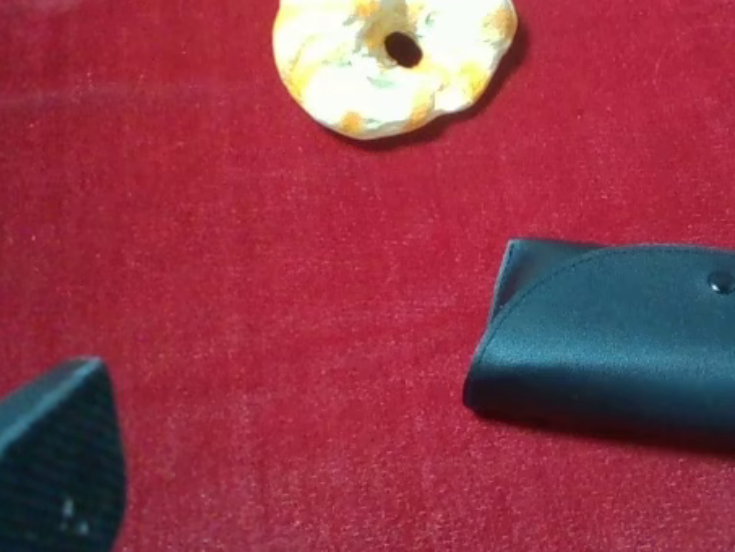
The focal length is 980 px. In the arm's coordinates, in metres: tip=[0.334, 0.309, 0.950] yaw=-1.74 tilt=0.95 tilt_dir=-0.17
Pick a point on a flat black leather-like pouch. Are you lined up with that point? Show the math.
Flat black leather-like pouch: at (706, 343)
Spot straight below the gripper: below the picture
Offset right in the picture ≈ 0.068 m
Offset up in the picture ≈ 0.087 m
Picture right, in the arm's axes = (cos(yaw), sin(yaw)) = (cos(-1.74), sin(-1.74)) = (-0.168, -0.986)
Picture up, in the arm's axes = (-sin(yaw), cos(yaw)) = (0.986, -0.168)
Move = offset right × picture right + offset up × picture up = 0.068 × (-0.168, -0.986) + 0.087 × (0.986, -0.168) = (0.074, -0.082) m
Goal = tip + move = (0.334, 0.309) + (0.074, -0.082) = (0.408, 0.227) m
Distance to move = √(0.074² + (-0.082)²) = 0.110 m
Lined up (within 0.02 m)? 0.110 ≥ 0.02, so no
